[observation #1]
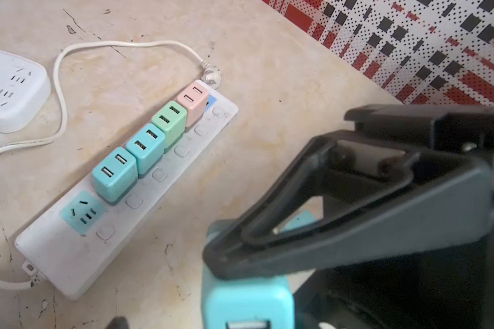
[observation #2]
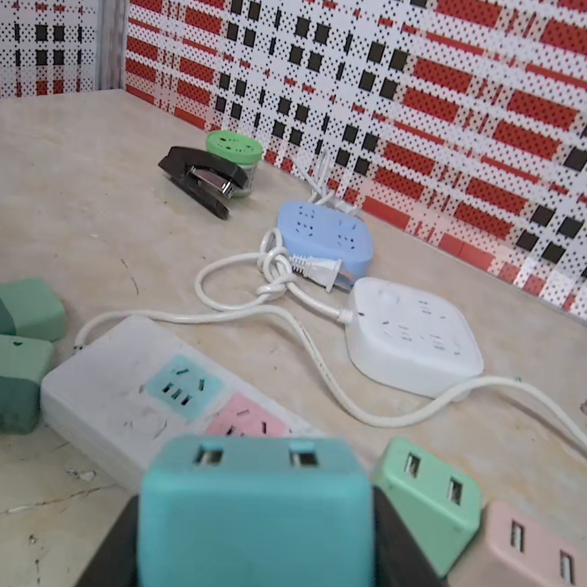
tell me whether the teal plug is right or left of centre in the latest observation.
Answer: right
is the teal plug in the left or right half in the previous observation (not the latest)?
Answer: left
